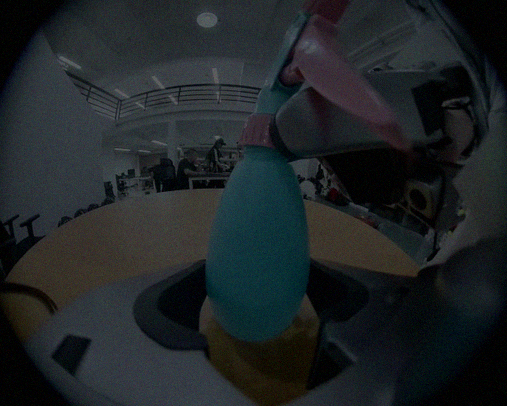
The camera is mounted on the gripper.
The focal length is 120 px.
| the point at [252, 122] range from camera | 3 inches |
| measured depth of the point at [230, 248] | 3 inches |
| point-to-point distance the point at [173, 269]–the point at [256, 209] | 3 inches |
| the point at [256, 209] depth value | 3 inches |
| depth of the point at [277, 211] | 3 inches |
